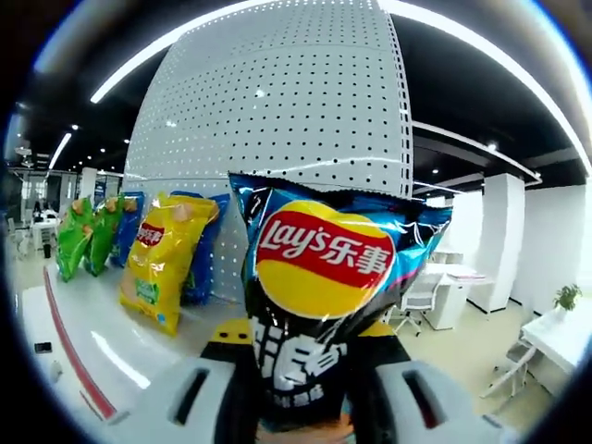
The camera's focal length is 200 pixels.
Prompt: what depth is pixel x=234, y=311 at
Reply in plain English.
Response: Maybe 27.4cm.

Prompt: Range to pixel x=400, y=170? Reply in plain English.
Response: 25.8cm or so.

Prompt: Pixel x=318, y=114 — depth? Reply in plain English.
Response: Somewhere near 27.7cm.

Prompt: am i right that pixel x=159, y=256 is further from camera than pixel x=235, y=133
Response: no

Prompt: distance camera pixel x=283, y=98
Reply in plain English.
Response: Pixel x=283, y=98 sits about 28.6cm away.

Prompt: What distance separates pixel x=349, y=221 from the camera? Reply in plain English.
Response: Pixel x=349, y=221 sits about 7.6cm away.

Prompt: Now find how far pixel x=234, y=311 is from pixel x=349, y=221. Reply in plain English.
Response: Around 27.6cm, point to point.

